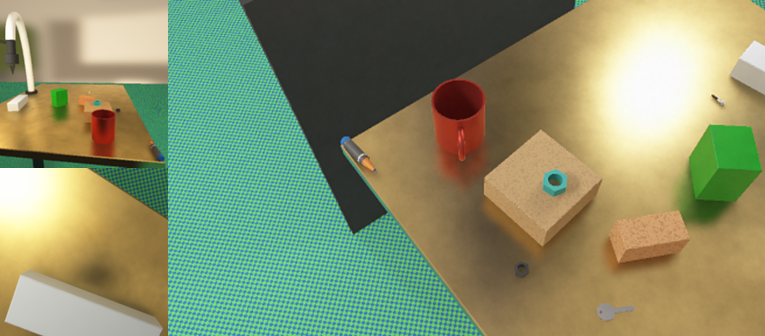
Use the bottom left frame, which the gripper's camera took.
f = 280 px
Find the depth of the block at pixel (83, 320). Reply in plain English.
The distance between the lens and the block at pixel (83, 320) is 0.289 meters.
Report the depth value at the spot at pixel (76, 329). Reply in plain English.
The spot at pixel (76, 329) has a depth from the camera of 0.289 meters.
What is the depth value of the spot at pixel (70, 171)? Reply in plain English.
The z-distance from the camera to the spot at pixel (70, 171) is 0.324 meters.
Give me the depth of the spot at pixel (29, 171). Reply in plain English.
The camera is separated from the spot at pixel (29, 171) by 0.325 meters.
What's the range from the camera to the spot at pixel (100, 217)? Reply in plain English.
The z-distance from the camera to the spot at pixel (100, 217) is 0.326 meters.
Can you measure the block at pixel (83, 320) to the spot at pixel (70, 171)? Reply in plain English.
Between the block at pixel (83, 320) and the spot at pixel (70, 171), the distance is 0.163 meters.
